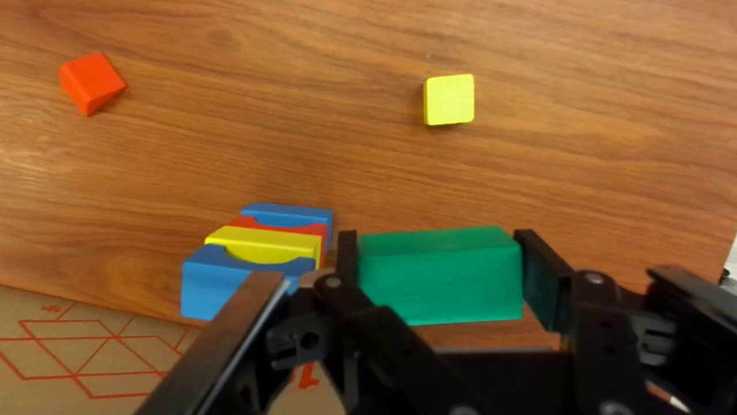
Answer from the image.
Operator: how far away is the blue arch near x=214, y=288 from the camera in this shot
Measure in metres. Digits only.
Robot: 0.20
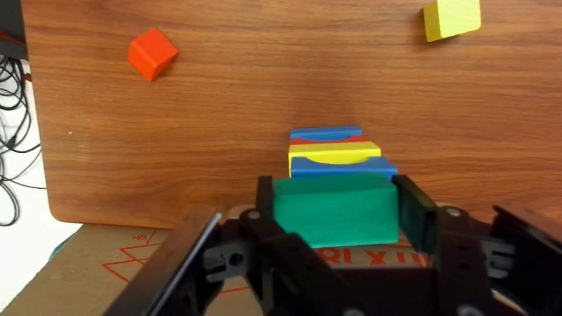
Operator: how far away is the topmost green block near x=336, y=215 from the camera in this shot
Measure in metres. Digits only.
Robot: 0.16
